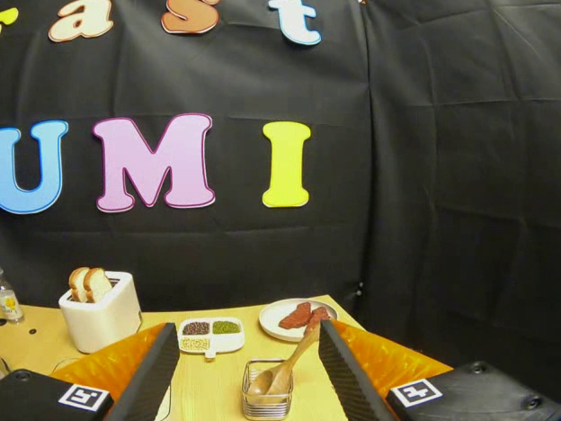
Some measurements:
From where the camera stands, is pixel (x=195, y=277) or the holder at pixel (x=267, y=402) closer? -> The holder at pixel (x=267, y=402) is nearer the lens.
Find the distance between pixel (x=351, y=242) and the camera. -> The camera is 45 inches from pixel (x=351, y=242).
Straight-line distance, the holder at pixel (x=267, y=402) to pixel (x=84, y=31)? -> It comes to 50 inches.
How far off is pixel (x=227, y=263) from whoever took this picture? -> 37 inches, roughly.
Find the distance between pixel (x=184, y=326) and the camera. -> I'd say 26 inches.
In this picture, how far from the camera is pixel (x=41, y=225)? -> 26 inches.
